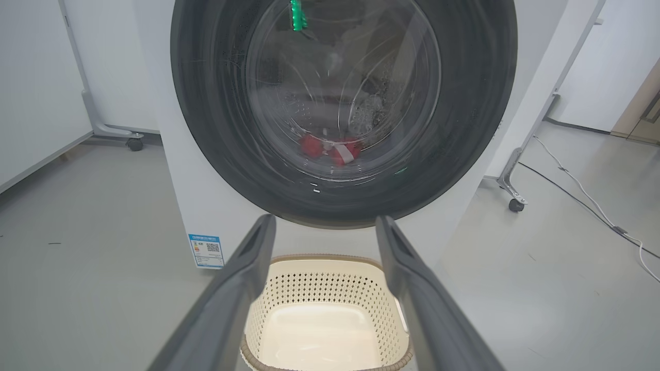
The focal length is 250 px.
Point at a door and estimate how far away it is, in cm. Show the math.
Pixel: (207, 128)
Edge pixels: (183, 114), (502, 114)
Size in the image = 502 - 183 = 319 px
Actual size ≈ 43.6 cm
Depth = focal length * actual size / size in the image = 250 * 43.6 / 319 = 34.2 cm
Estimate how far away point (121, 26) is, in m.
0.77
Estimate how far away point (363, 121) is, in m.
0.45
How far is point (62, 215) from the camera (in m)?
0.65
